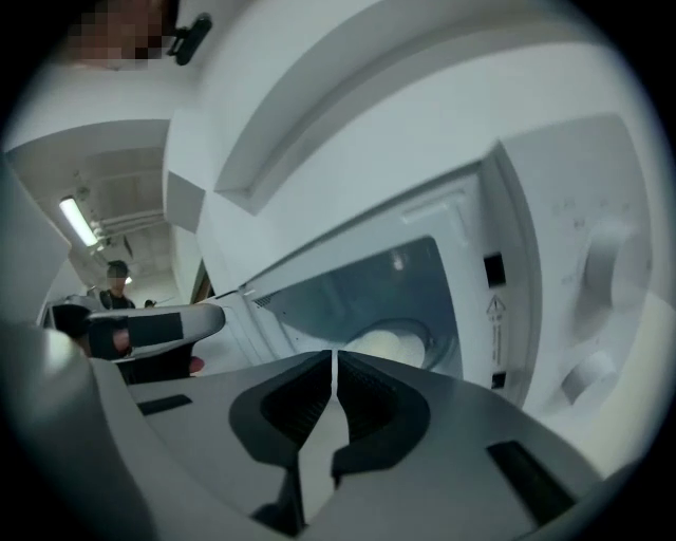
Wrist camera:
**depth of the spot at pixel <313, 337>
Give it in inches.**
14.0

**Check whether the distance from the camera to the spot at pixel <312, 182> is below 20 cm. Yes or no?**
No.

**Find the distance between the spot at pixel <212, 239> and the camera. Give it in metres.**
0.562

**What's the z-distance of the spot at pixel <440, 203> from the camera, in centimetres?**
8.3

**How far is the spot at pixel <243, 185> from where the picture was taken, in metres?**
0.600

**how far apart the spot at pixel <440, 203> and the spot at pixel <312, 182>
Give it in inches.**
17.8

